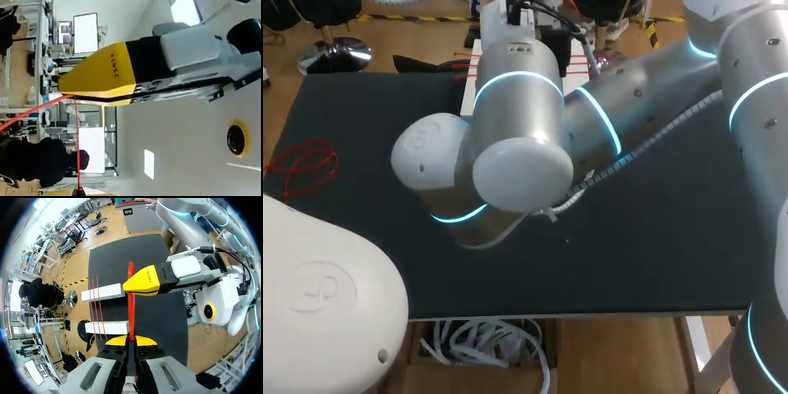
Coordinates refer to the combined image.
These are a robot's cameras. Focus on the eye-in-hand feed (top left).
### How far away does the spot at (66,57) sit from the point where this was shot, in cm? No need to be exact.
That's 484 cm.

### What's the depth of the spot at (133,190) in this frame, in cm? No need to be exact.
I'd say 468 cm.

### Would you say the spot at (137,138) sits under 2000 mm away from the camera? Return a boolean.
false

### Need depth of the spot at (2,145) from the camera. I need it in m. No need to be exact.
It's roughly 1.30 m from the lens.

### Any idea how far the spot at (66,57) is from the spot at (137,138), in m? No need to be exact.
Around 2.98 m.

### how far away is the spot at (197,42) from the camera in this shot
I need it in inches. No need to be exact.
About 4 in.

